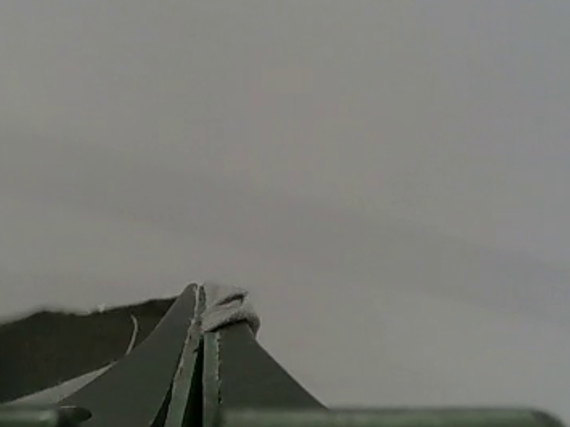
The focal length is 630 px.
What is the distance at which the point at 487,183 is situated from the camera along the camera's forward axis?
0.474m

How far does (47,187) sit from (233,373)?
43.5 centimetres

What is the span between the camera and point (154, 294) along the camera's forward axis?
516 millimetres

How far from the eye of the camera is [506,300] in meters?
0.500

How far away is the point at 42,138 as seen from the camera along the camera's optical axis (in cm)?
46.9

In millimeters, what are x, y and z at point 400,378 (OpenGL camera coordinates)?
(95, -137, -527)

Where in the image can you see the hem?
(233,312)

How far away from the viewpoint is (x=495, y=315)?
0.505 meters

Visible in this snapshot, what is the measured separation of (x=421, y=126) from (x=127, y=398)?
0.409 meters

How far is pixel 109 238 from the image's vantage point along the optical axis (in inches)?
19.66

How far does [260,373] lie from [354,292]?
42.0cm

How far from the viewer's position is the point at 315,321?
51.5 centimetres

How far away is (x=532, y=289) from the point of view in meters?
0.496

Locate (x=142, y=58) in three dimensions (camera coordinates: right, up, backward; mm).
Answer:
(-103, 111, -446)

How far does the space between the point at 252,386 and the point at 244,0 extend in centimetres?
38.4
